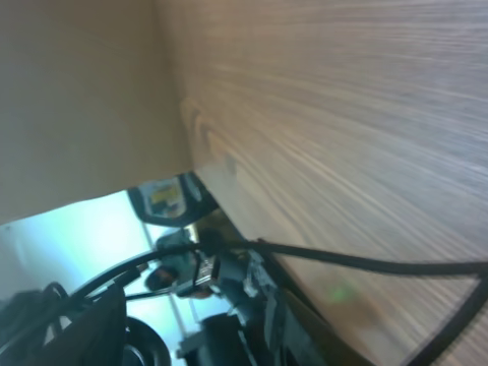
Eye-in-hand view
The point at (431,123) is 0 in above the tabletop.
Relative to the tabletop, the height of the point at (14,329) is 9 in.
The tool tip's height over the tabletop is 6 in.
